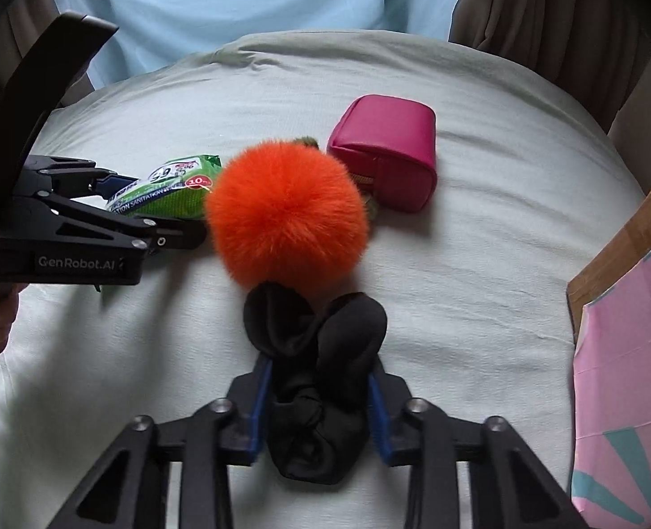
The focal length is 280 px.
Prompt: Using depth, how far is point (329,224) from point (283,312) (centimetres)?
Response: 3.8

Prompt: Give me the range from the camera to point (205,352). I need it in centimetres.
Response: 12.1

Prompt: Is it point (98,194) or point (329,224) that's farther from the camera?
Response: point (98,194)

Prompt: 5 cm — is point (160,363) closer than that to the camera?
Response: No

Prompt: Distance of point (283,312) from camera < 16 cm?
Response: Yes

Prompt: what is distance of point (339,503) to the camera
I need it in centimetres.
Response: 8.3

